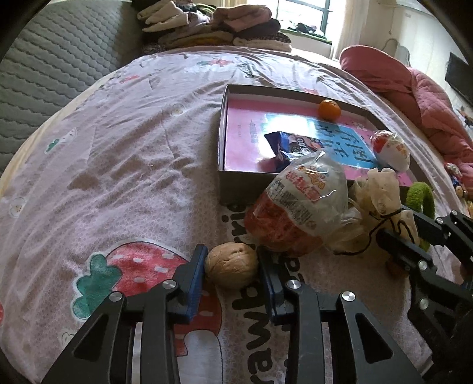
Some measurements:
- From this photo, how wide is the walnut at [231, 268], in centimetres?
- Looks like 3.1 centimetres.
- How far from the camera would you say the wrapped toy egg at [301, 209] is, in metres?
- Roughly 0.092 metres from the viewpoint.
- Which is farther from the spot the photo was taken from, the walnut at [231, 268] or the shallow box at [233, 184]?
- That would be the shallow box.
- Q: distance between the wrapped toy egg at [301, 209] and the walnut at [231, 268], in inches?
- About 1.9 inches apart.
